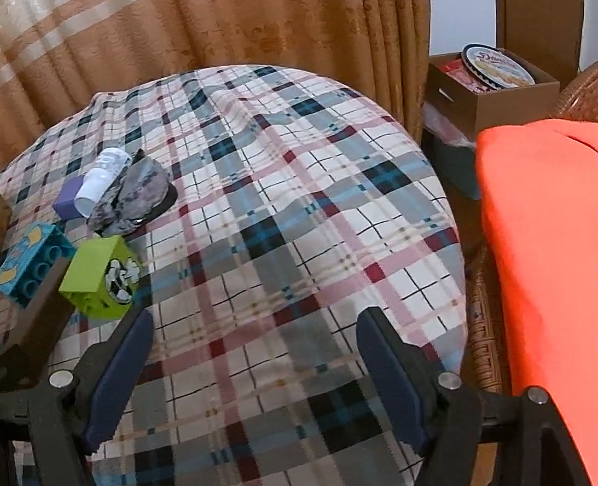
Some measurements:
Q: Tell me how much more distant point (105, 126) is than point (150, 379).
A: about 19 cm
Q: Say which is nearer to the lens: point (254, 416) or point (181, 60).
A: point (254, 416)
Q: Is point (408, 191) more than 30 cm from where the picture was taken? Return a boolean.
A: false
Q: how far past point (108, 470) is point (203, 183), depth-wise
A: about 12 cm
